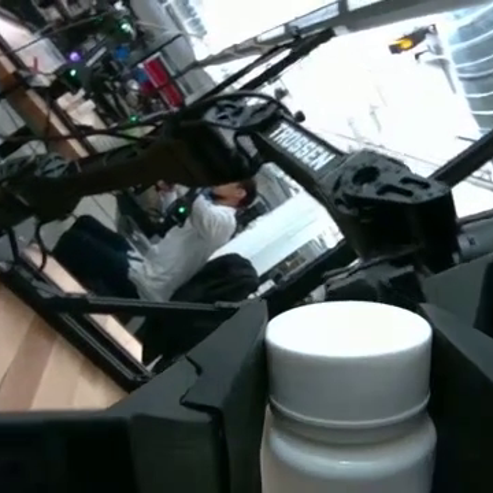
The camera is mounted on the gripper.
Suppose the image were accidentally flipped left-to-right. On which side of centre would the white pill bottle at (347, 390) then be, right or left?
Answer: left
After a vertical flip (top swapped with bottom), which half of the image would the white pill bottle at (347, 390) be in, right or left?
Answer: right
